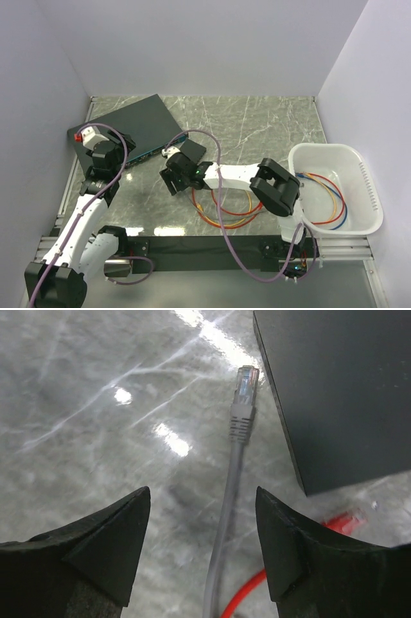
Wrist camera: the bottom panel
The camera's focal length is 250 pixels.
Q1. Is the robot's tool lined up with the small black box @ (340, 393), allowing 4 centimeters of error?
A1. Nope

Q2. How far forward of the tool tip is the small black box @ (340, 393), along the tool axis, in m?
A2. 0.024 meters ahead.

